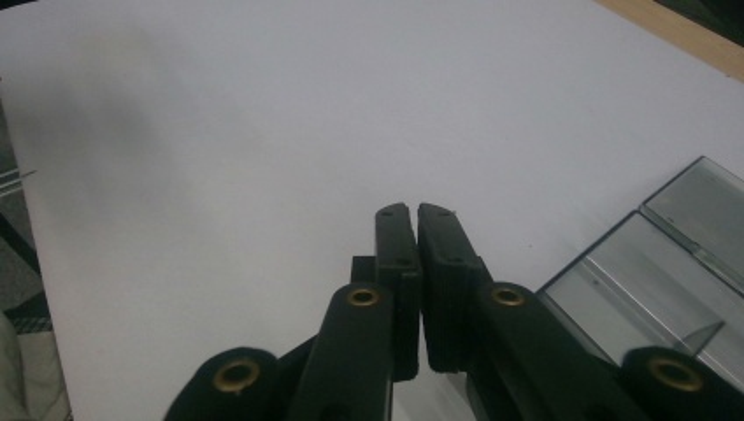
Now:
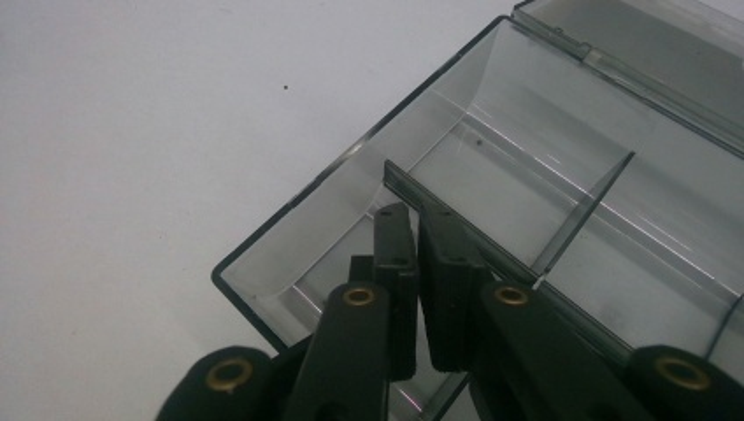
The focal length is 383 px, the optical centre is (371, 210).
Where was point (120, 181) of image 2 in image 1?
[337, 261]
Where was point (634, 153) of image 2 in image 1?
[724, 322]
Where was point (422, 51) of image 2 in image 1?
[553, 201]
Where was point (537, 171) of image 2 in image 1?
[640, 314]
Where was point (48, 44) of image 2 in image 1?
[286, 148]
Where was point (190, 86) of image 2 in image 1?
[385, 198]
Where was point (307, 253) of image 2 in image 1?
hidden
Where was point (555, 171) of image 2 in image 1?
[654, 317]
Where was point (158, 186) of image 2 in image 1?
hidden
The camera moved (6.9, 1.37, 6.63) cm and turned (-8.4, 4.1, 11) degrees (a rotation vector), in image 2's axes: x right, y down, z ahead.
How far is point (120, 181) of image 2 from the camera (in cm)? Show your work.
In image 1: (337, 261)
Lens distortion: small
Without the rotation = (337, 261) rotated by (8.4, -4.1, -11) degrees = (315, 213)
Disparity in x = 315 - 120 = 195 px
Pixels from centre = 315 - 371 = -56 px
Depth = (focal length × move right - pixels from centre × move ahead) / disparity = (383 × 6.9 - (-56) × 6.63) / 195 = (2642.7 - (-371.28)) / 195 = 3013.98 / 195 = 15.5 cm
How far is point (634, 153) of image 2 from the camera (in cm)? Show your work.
In image 1: (724, 322)
Lens distortion: small
Without the rotation = (724, 322) rotated by (8.4, -4.1, -11) degrees = (679, 198)
Disparity in x = 679 - 634 = 45 px
Pixels from centre = 679 - 371 = 308 px
Depth = (focal length × move right - pixels from centre × move ahead) / disparity = (383 × 6.9 - 308 × 6.63) / 45 = (2642.7 - 2042.04) / 45 = 600.66 / 45 = 13.3 cm
